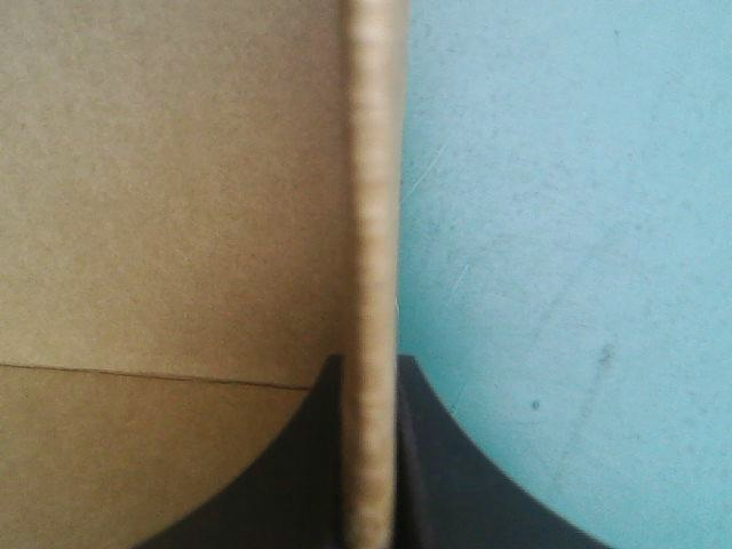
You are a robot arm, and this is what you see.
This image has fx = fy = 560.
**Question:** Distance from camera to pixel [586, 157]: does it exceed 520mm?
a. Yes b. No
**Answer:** b.

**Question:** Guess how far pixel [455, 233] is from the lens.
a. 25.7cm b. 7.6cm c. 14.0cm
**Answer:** a.

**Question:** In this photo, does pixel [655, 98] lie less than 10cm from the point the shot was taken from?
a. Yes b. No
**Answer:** b.

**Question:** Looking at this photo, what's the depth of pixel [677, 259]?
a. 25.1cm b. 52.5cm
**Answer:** a.

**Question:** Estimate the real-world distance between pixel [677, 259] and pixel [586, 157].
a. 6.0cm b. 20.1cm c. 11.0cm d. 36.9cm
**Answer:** a.

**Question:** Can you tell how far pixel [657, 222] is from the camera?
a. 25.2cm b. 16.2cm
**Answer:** a.

